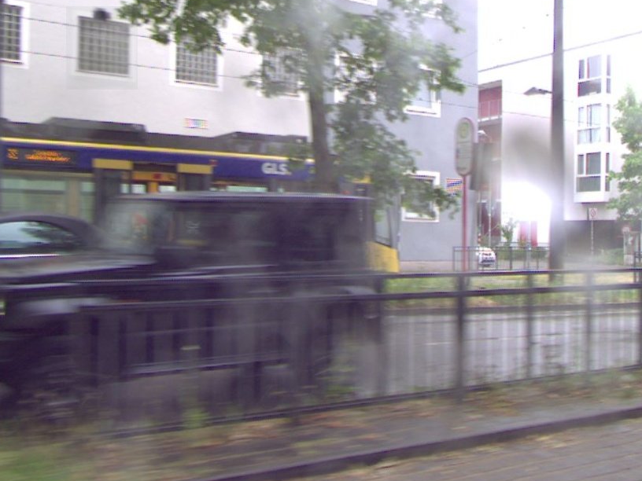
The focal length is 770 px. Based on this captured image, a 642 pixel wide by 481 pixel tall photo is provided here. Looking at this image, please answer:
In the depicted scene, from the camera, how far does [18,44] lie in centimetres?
2116

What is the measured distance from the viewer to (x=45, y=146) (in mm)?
14013

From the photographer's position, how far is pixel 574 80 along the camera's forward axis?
46.7 metres

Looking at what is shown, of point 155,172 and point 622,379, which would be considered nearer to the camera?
point 622,379

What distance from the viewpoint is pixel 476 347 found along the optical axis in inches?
234

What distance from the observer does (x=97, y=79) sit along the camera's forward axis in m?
22.3

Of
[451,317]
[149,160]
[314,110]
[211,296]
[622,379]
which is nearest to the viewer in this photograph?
[211,296]

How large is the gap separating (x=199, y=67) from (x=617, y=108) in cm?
2965

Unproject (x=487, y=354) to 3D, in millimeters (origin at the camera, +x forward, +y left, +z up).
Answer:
(5939, -1265, -827)

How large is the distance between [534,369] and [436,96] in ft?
78.7

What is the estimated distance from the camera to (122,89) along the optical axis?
22.8 m

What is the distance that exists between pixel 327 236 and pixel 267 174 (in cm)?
1012

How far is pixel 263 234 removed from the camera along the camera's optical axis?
7.47m

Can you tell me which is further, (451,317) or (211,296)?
(451,317)

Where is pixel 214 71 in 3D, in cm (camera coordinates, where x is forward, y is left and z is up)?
(2438, 339, 517)

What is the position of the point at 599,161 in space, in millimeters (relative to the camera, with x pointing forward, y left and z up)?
(45300, -16156, 4434)

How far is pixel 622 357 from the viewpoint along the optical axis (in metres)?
7.12

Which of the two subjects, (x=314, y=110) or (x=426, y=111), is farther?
(x=426, y=111)

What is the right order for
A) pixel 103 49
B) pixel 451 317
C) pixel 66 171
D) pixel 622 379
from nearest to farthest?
pixel 451 317, pixel 622 379, pixel 66 171, pixel 103 49

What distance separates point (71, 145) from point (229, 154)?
10.6ft

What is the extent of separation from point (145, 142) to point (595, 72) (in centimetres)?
3671

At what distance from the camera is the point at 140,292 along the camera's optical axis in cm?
543

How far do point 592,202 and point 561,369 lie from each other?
34.6 meters
